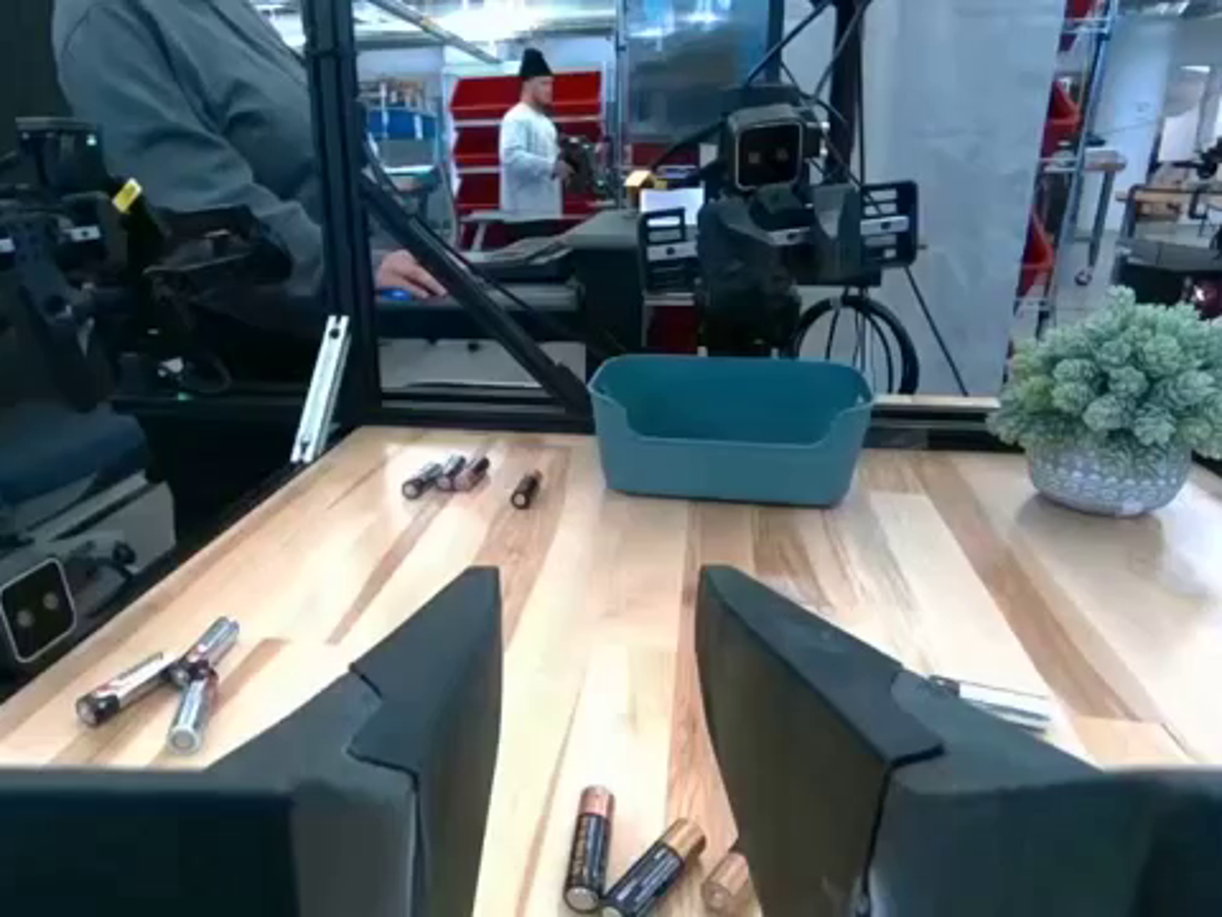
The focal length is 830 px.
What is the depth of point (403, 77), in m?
3.919
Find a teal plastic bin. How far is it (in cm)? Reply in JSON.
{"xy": [772, 416], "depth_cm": 67.3}
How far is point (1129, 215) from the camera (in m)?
3.607
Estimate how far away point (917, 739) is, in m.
0.062
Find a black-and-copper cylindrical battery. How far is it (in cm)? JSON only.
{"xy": [591, 836], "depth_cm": 29.9}
